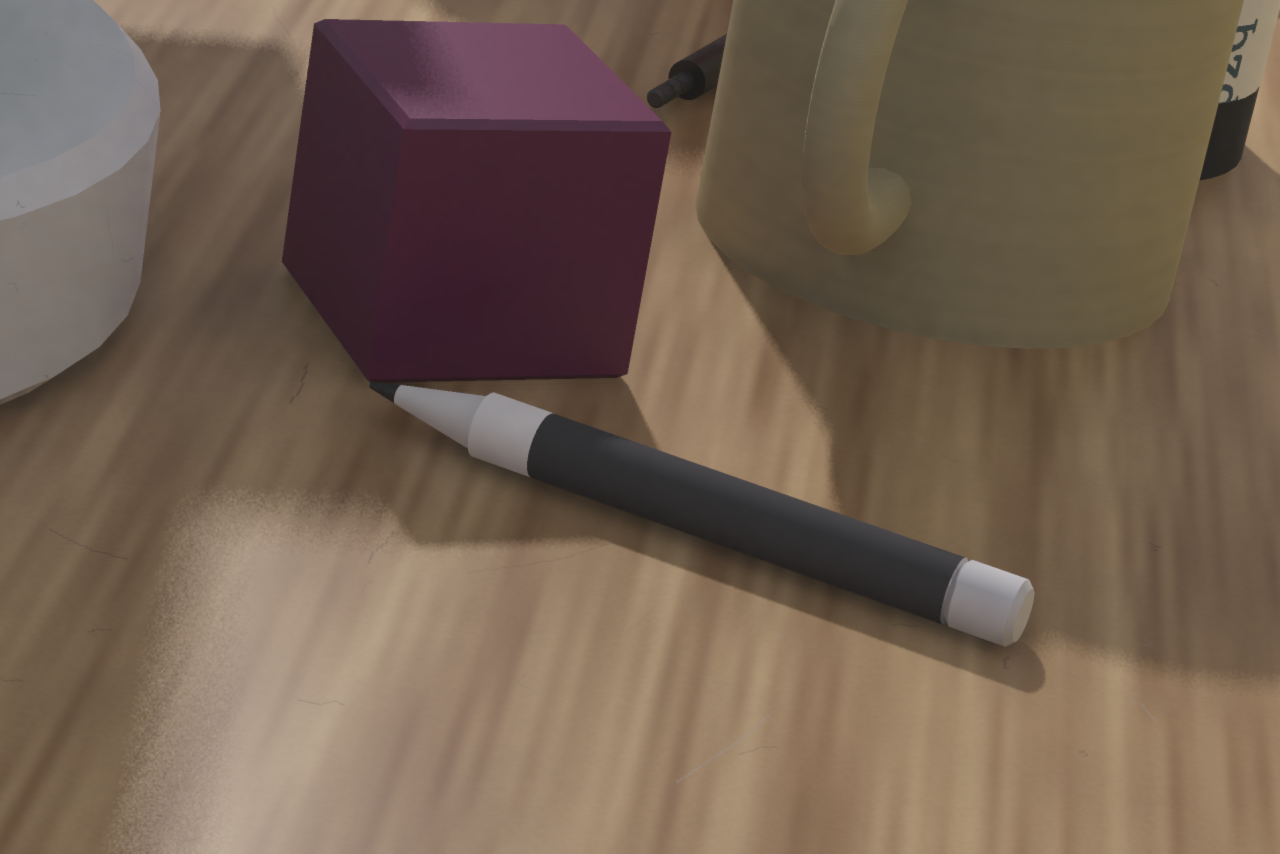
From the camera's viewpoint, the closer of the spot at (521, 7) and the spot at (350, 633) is the spot at (350, 633).
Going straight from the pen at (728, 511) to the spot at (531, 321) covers 0.05 m.
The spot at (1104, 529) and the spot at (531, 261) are 0.09 m apart.
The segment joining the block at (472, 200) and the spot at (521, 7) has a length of 0.18 m.
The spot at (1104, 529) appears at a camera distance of 0.52 m.
